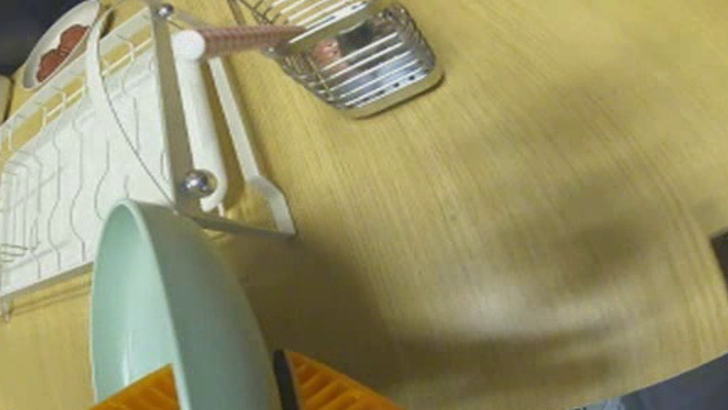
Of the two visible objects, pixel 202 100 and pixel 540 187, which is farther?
pixel 202 100

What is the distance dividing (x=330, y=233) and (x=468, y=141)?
113 millimetres

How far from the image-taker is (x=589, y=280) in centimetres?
23.4

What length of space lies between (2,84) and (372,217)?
72.1 cm

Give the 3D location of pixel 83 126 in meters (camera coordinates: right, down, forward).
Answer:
(-0.306, -0.104, 0.426)

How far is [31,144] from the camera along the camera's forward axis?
0.467 metres

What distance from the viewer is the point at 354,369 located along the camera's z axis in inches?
10.59

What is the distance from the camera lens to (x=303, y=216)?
0.310m

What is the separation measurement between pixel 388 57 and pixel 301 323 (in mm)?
201

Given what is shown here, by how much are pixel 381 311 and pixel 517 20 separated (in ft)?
0.769

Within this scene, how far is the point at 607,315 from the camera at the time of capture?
22.4 centimetres

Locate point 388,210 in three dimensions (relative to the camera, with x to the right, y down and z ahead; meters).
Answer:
(0.016, 0.004, 0.288)

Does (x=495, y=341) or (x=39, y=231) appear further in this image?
(x=39, y=231)

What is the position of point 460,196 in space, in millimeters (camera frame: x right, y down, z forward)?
(60, -6, 273)

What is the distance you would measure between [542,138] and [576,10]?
109 millimetres

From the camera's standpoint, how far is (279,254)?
30.9cm

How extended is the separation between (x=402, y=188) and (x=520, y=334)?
0.411 ft

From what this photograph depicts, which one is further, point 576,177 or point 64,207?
point 64,207

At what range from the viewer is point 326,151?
31.2 cm

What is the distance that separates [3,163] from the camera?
50.0 cm

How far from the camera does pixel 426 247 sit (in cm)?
27.5
